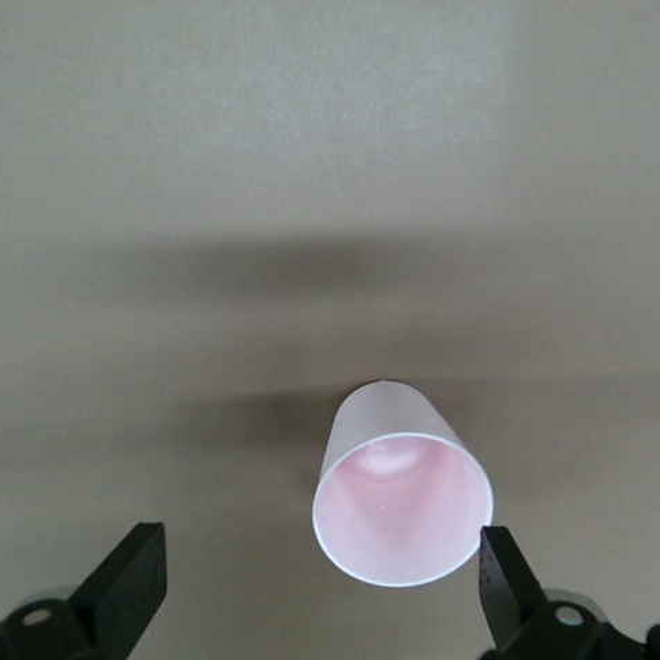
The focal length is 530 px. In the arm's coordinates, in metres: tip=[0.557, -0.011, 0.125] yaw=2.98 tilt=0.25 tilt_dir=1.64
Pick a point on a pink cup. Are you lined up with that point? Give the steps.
Pink cup: at (402, 508)
Where the gripper would land: (325, 372)
Error right in the image ≈ 0.038 m
Error up in the image ≈ -0.067 m
Image right, in the arm's axes = (cos(yaw), sin(yaw)) = (cos(2.98), sin(2.98)) = (-0.987, 0.161)
Image up, in the arm's axes = (-sin(yaw), cos(yaw)) = (-0.161, -0.987)
Move = error right · image right + error up · image up = 0.038 · (-0.987, 0.161) + (-0.067) · (-0.161, -0.987) = (-0.027, 0.072) m
Goal = tip + move = (0.557, -0.011) + (-0.027, 0.072) = (0.530, 0.061) m
Distance to move = √((-0.027)² + 0.072²) = 0.077 m
Lined up (within 0.02 m)? 0.077 ≥ 0.02, so no
